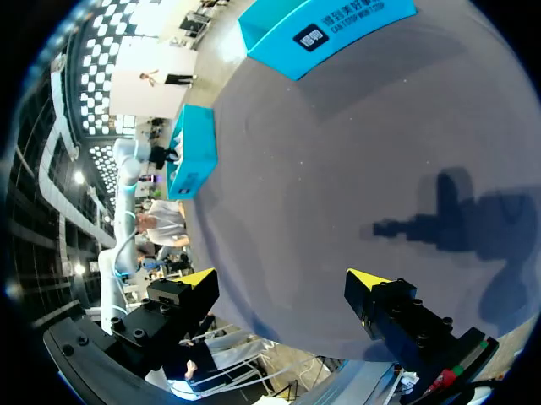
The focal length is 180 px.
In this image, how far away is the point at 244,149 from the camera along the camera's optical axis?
1.603 feet

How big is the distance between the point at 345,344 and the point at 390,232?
263mm

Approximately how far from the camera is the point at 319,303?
12.94 inches

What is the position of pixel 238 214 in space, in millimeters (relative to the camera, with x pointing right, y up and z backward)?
(-131, -22, -522)

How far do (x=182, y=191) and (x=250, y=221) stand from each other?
46.5 cm

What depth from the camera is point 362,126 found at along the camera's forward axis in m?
0.25

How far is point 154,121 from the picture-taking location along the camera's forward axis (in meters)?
5.59

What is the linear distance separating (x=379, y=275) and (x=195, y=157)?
62.8 cm

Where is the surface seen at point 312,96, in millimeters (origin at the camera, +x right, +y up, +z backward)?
(62, 231, -315)

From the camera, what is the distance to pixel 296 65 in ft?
0.95

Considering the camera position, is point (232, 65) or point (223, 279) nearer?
point (223, 279)

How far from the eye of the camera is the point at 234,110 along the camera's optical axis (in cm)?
53.1

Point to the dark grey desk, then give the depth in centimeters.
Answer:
(338, 151), 28.9 centimeters

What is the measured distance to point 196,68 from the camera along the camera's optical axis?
12.779ft

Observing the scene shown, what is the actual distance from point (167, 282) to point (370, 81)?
14.60 inches

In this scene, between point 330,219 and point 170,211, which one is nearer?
point 330,219

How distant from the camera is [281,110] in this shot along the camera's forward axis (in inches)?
14.85

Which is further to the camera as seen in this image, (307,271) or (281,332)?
(281,332)
